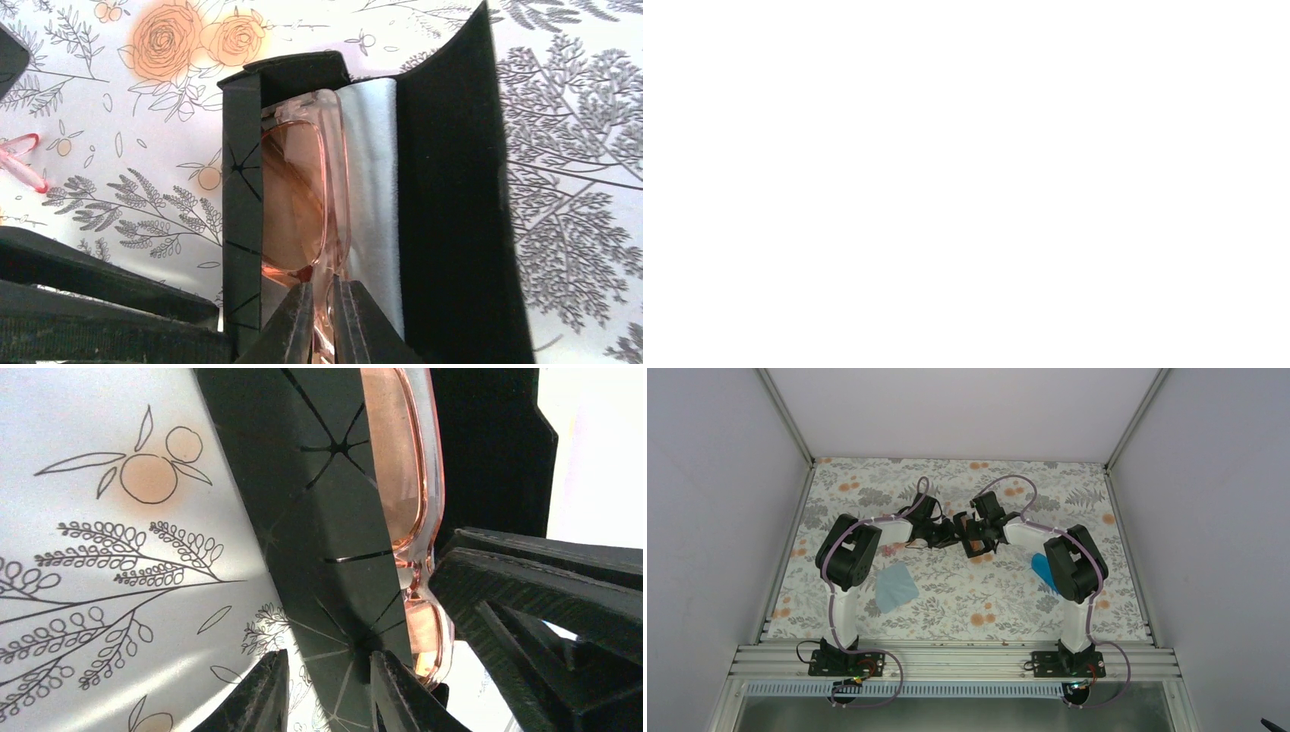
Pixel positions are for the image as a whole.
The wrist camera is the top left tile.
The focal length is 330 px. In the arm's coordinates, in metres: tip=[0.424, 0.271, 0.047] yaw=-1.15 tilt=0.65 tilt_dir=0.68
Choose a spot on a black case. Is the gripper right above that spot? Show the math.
Black case: pixel (455, 189)
Where the gripper would land: (339, 293)
Gap right in the picture ≈ 0.041 m
Gap up in the picture ≈ 0.035 m
Picture right, in the arm's axes = (cos(yaw), sin(yaw)) = (cos(-1.15), sin(-1.15)) = (0.408, -0.913)
Picture up, in the arm's axes = (-sin(yaw), cos(yaw)) = (0.913, 0.408)
Move = gap right × picture right + gap up × picture up = 0.041 × (0.408, -0.913) + 0.035 × (0.913, 0.408) = (0.049, -0.023) m
New position = tip + move = (0.424, 0.271) + (0.049, -0.023) = (0.473, 0.248) m
Length of the move = √(0.049² + (-0.023)²) = 0.054 m
Lined up (within 0.02 m)? 0.054 ≥ 0.02, so no
